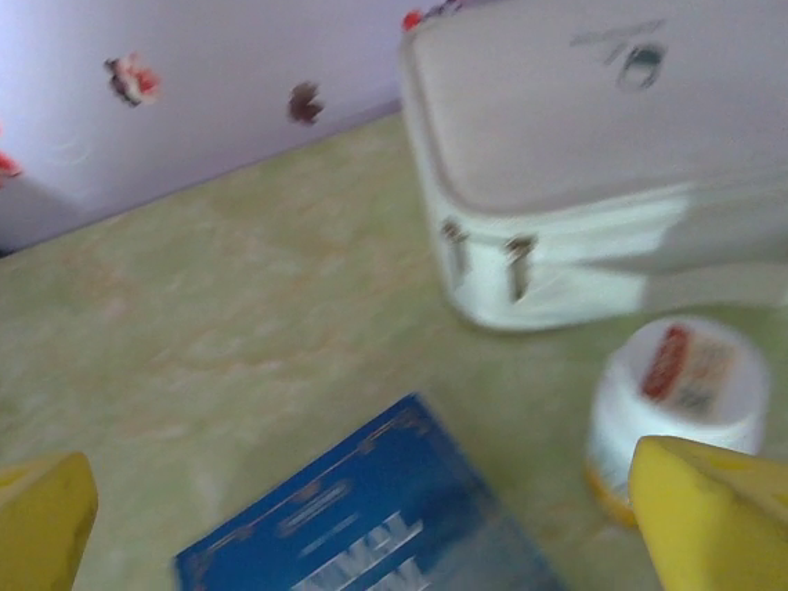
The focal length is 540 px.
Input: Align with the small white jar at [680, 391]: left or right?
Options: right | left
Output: right
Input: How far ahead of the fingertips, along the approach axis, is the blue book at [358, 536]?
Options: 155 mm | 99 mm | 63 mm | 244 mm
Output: 99 mm
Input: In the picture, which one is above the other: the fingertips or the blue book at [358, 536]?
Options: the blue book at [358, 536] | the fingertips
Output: the fingertips
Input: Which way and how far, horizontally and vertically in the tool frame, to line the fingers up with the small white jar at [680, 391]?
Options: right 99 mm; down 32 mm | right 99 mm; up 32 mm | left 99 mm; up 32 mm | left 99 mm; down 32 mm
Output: right 99 mm; down 32 mm
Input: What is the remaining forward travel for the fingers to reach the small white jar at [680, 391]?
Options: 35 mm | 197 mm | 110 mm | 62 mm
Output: 62 mm
